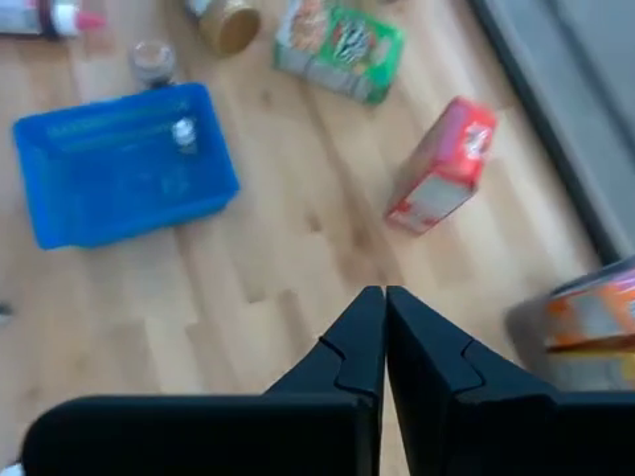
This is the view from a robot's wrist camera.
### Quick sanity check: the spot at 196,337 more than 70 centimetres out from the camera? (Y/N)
N

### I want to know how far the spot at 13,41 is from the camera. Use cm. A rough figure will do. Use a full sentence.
From where the picture was taken, the spot at 13,41 is about 44 centimetres away.

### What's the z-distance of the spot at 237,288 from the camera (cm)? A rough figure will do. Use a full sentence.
From where the picture was taken, the spot at 237,288 is about 40 centimetres away.

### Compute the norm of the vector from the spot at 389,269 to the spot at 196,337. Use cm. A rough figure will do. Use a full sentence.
A string stretched from the spot at 389,269 to the spot at 196,337 would measure 19 centimetres.

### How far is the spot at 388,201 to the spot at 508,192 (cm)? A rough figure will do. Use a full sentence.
In the real scene, the spot at 388,201 and the spot at 508,192 are separated by 14 centimetres, point to point.

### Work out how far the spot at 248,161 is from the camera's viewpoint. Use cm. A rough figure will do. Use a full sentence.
In camera coordinates, the spot at 248,161 has a depth of 43 centimetres.

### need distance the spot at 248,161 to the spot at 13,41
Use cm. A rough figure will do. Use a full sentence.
The direct distance between the spot at 248,161 and the spot at 13,41 works out to 26 centimetres.

